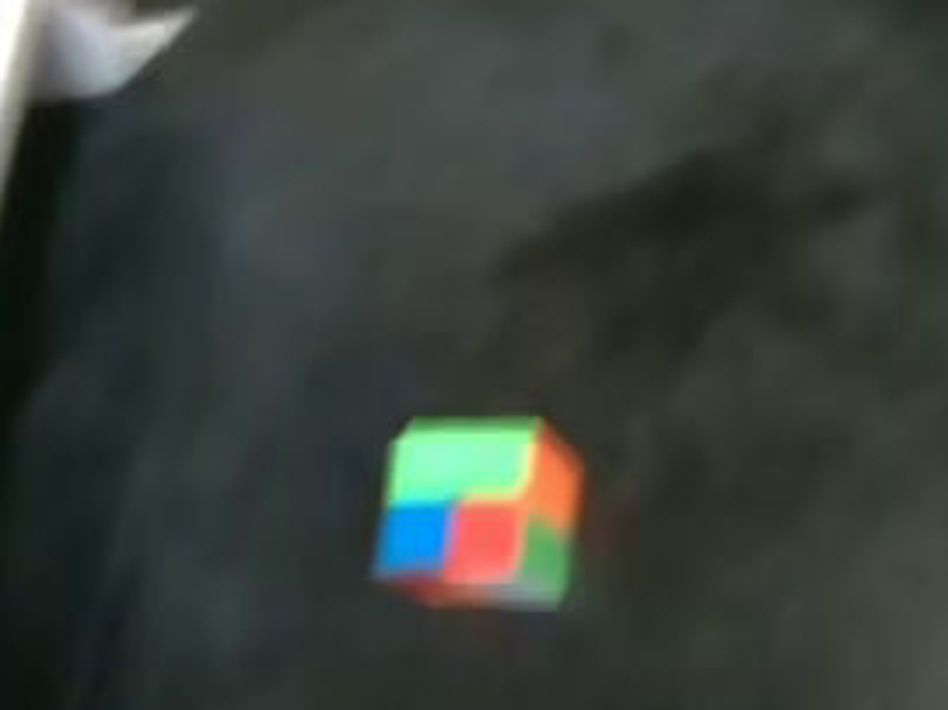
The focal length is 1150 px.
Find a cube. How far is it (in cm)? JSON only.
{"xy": [480, 473], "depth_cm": 38.3}
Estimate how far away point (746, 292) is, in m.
0.424
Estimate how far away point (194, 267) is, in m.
0.511
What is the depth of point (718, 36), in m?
0.456
